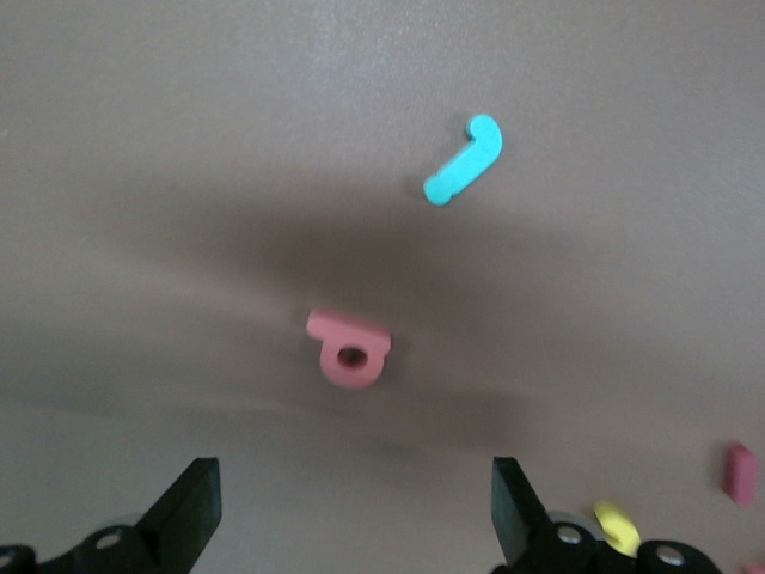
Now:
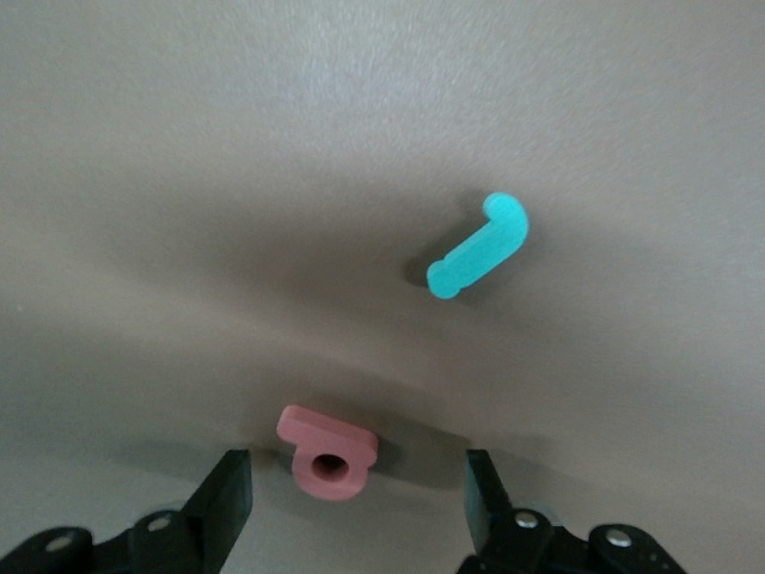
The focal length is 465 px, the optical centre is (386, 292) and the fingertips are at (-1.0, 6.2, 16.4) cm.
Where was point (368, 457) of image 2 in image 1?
[384, 347]
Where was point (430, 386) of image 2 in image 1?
[432, 283]
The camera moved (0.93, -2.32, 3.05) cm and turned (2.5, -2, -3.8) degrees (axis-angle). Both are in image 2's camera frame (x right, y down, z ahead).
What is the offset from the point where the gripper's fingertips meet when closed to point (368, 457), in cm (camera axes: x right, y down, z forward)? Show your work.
Same point in image 1: (384, 347)
Lens distortion: small
With the camera's turn undone = (384, 347) rotated by (-2.5, 2, 3.8) degrees = (396, 368)
Disparity in y = 368 − 457 = -89 px
Pixels from centre = 368 − 292 = 76 px
Depth = (focal length × move down − pixels from centre × move ahead) ÷ disparity = (465 × (-2.32) − 76 × 3.05) ÷ (-89) = (-1078.8 − 231.8) ÷ (-89) = -1310.6 ÷ (-89) = 14.7 cm
Right of the camera = (x − centre x) × depth ÷ focal length = (368 − 386) × 14.7 ÷ 465 = -0.6 cm
Down from the camera = (y − centre y) × depth ÷ focal length = (457 − 292) × 14.7 ÷ 465 = 5.2 cm
From the fingertips = (right, down, depth) − fingertips = (-0.6, 5.2, 14.7) − (-1.0, 6.2, 16.4) = (0.4, -1.0, -1.7) cm
Would closing now pinch that exact spot? maybe
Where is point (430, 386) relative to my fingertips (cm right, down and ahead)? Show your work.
Same point in image 1: (432, 283)
Lens distortion: small
With the camera's turn undone = (432, 283) rotated by (-2.5, 2, 3.8) degrees = (448, 307)
Disparity in y = 307 − 386 = -79 px
Pixels from centre = 307 − 292 = 15 px
Depth = (focal length × move down − pixels from centre × move ahead) ÷ disparity = (465 × (-2.32) − 15 × 3.05) ÷ (-79) = (-1078.8 − 45.75) ÷ (-79) = -1124.55 ÷ (-79) = 14.2 cm
Right of the camera = (x − centre x) × depth ÷ focal length = (430 − 386) × 14.2 ÷ 465 = 1.3 cm
Down from the camera = (y − centre y) × depth ÷ focal length = (386 − 292) × 14.2 ÷ 465 = 2.9 cm
From the fingertips = (right, down, depth) − fingertips = (1.3, 2.9, 14.2) − (-1.0, 6.2, 16.4) = (2.3, -3.3, -2.2) cm
Would closing now pinch that exact spot? no
